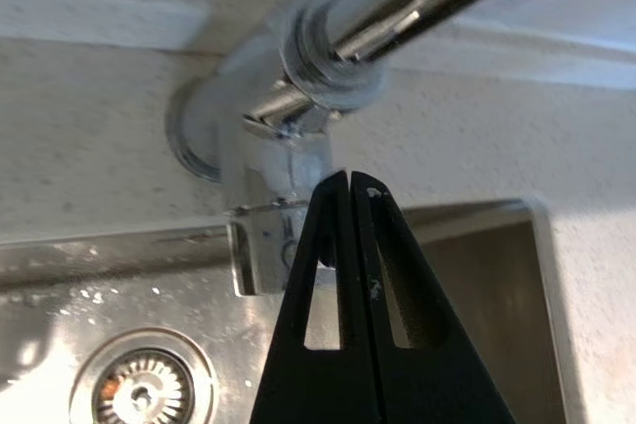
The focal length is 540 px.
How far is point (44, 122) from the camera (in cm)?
23.1
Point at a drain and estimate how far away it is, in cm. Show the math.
Location: (140, 406)
Edge pixels: (75, 386), (207, 418)
Apparent span = sqrt((207 - 75)^2 + (418 - 386)^2) = 136 px
Physical span: about 11.2 cm
Distance from the camera = focal length * physical span / apparent span = 540 * 11.2 / 136 = 44.5 cm
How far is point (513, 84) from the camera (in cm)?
38.2
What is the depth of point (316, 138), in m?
0.177
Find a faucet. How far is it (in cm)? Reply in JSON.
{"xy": [301, 75], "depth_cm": 14.6}
